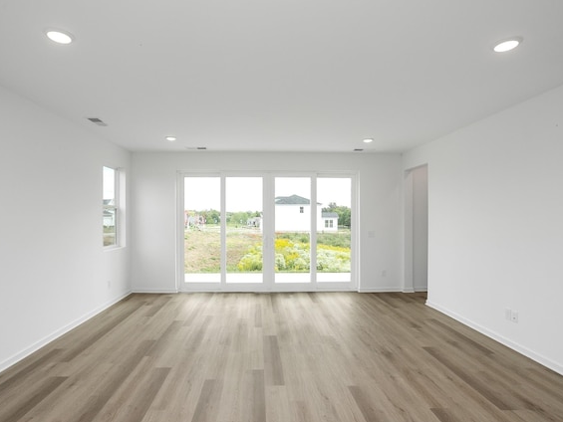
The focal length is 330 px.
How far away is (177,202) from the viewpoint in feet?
19.7

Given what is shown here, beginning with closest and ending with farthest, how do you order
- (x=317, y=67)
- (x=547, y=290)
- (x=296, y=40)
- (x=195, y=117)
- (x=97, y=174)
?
(x=296, y=40) → (x=317, y=67) → (x=547, y=290) → (x=195, y=117) → (x=97, y=174)

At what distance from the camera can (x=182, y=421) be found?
7.29ft

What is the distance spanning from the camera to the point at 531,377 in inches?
115

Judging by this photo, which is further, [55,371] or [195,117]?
[195,117]

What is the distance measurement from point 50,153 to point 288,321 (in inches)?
136

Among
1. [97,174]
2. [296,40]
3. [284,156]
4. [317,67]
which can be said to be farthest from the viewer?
[284,156]

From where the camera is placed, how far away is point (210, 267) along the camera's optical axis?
608 centimetres

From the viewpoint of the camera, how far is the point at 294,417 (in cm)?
229

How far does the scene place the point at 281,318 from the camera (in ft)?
14.7

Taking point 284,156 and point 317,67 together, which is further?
point 284,156

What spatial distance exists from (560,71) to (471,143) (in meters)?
1.56

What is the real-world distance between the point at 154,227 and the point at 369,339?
404cm

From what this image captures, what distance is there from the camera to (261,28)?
79.9 inches

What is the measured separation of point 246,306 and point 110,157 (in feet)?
10.3

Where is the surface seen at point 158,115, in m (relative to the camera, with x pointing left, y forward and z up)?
(1.41, 3.77, 1.09)

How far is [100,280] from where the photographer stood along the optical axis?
15.5 ft

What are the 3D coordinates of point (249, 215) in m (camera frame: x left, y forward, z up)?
(0.59, 6.09, -0.08)

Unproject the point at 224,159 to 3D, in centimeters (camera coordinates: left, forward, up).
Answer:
(104, 600, 93)

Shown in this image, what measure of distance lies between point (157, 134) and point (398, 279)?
15.8 ft

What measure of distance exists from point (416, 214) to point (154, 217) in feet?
15.6

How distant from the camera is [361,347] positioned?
3.53m

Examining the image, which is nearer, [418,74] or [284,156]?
[418,74]
